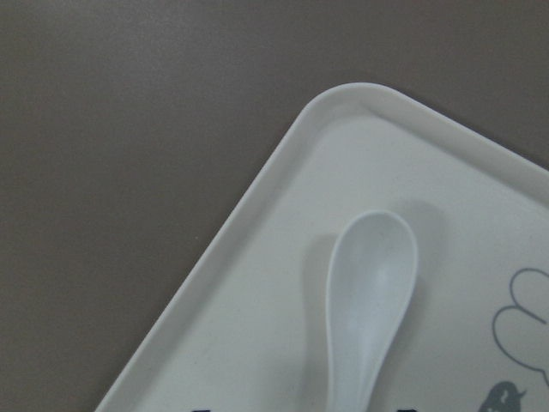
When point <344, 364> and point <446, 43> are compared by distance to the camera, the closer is point <344, 364>.
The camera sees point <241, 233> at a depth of 0.19 m.
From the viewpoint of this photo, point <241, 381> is 0.17 m away.
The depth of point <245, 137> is 0.20 m.
